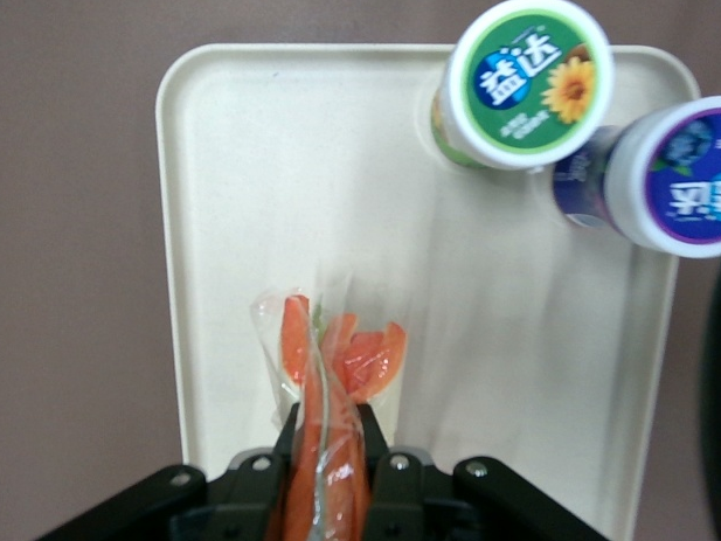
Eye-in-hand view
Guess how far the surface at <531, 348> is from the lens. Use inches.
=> 9.8 in
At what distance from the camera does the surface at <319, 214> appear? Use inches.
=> 9.5 in
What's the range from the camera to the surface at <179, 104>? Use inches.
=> 9.2 in
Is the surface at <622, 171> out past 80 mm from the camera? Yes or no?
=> Yes
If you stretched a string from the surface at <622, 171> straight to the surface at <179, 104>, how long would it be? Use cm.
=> 20.7 cm
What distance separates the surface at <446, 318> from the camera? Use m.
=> 0.248 m
